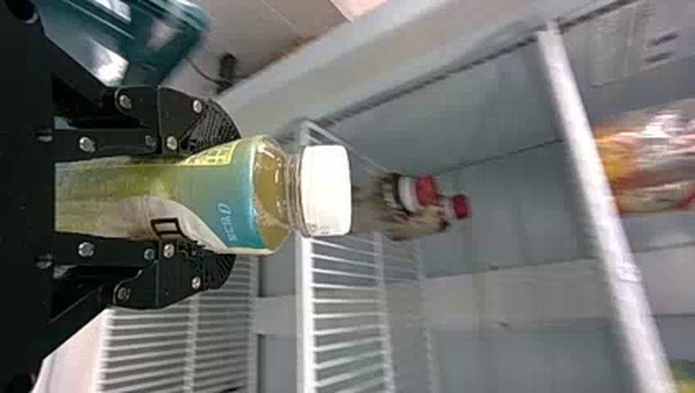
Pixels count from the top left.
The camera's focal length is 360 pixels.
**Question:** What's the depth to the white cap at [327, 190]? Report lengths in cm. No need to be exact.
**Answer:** The white cap at [327, 190] has a depth from the camera of 14 cm.

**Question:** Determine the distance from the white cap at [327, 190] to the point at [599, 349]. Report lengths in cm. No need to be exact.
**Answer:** The direct distance between the white cap at [327, 190] and the point at [599, 349] works out to 56 cm.

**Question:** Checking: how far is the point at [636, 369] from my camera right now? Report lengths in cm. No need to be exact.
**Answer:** Relative to the camera, the point at [636, 369] sits at a depth of 23 cm.

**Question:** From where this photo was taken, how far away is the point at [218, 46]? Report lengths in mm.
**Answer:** From the viewpoint of this photo, the point at [218, 46] is 1311 mm away.

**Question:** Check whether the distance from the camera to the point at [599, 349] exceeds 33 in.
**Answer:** nope

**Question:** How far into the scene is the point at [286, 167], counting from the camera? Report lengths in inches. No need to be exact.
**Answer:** The camera is separated from the point at [286, 167] by 6 in.

